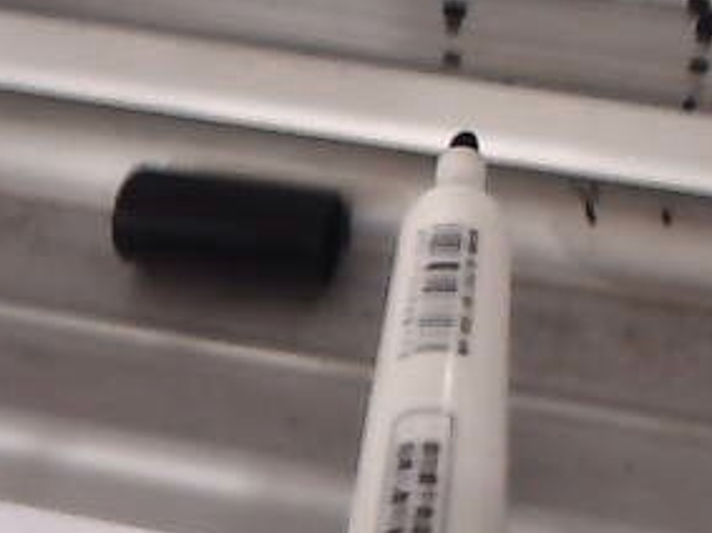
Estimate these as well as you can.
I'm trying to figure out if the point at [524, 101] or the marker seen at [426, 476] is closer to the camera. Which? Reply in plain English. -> The marker seen at [426, 476].
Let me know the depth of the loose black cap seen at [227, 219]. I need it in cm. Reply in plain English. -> Roughly 17.5 cm from the viewpoint.
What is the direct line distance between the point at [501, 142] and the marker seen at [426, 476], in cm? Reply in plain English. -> My estimate is 7.9 cm.
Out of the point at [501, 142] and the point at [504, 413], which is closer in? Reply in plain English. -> The point at [504, 413] is closest.
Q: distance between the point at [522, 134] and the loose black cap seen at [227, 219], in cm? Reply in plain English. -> ~4.6 cm
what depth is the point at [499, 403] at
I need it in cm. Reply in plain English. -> Close to 12.3 cm.
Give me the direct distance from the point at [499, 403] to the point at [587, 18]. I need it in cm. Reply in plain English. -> approx 7.0 cm
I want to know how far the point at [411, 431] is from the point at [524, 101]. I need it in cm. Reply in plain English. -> Roughly 7.5 cm in a straight line.
